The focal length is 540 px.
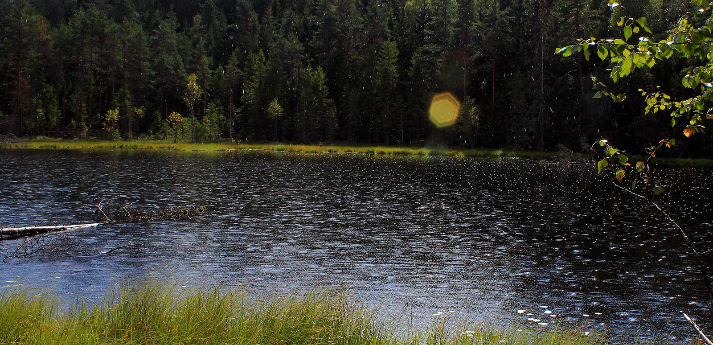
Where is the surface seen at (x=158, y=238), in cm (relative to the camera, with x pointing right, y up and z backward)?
(-674, -224, -1839)

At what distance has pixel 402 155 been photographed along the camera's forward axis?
77312 millimetres

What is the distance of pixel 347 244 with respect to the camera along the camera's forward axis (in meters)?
18.3

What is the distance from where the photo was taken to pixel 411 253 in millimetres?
17156

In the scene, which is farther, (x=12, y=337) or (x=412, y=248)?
(x=412, y=248)

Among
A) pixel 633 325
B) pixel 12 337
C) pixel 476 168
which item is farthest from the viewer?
pixel 476 168

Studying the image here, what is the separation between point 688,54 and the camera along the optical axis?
5094 millimetres

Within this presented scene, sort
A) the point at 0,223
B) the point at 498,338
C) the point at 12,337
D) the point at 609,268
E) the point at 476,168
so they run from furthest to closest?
the point at 476,168, the point at 0,223, the point at 609,268, the point at 498,338, the point at 12,337

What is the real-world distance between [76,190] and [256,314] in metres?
26.3

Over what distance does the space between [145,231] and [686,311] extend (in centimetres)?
1673

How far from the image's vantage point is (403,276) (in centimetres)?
1447

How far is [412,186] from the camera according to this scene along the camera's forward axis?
36.6 meters

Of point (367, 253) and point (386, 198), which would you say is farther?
point (386, 198)

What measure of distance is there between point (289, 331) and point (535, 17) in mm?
77262

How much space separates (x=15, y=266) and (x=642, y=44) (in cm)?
1493

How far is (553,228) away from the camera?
2172 centimetres

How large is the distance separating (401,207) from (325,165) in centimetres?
2880

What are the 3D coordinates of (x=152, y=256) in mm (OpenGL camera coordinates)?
(-5913, -2444, -15602)

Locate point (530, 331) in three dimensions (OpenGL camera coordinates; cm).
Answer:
(334, -305, -1032)

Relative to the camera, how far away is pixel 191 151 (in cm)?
7912

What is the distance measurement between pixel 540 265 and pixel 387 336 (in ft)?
28.9

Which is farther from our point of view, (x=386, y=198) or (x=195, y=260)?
(x=386, y=198)

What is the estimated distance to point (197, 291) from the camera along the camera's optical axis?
1176cm
